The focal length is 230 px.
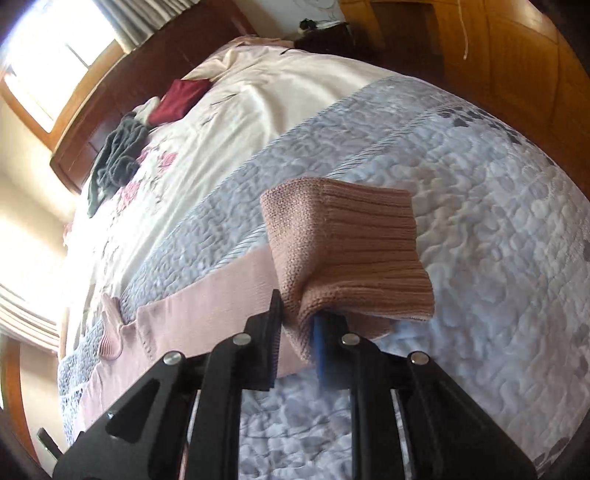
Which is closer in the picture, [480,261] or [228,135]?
[480,261]

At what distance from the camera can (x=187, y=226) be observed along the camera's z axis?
35.9 cm

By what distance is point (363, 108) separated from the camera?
0.288 metres

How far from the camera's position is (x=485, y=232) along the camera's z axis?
0.478 feet

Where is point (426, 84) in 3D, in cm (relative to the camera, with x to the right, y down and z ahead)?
(21.9, -26.4, 26.2)

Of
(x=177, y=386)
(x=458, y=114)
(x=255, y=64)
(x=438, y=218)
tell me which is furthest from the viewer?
(x=255, y=64)

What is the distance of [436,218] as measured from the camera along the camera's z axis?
6.78 inches

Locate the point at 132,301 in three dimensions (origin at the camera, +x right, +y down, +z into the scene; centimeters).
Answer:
(-35.5, 12.7, 38.8)

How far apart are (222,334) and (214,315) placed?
0.092 feet

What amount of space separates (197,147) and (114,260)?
1.401ft

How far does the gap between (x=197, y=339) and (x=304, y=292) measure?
205 millimetres

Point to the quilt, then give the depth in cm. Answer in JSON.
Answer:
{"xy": [479, 229], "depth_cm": 14.9}

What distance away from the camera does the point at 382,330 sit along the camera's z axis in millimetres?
132

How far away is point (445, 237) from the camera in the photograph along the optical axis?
0.162 m

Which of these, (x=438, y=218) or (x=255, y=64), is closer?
(x=438, y=218)

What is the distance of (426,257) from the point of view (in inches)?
6.45

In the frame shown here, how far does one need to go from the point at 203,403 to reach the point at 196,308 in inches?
9.66

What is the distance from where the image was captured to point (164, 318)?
11.28 inches
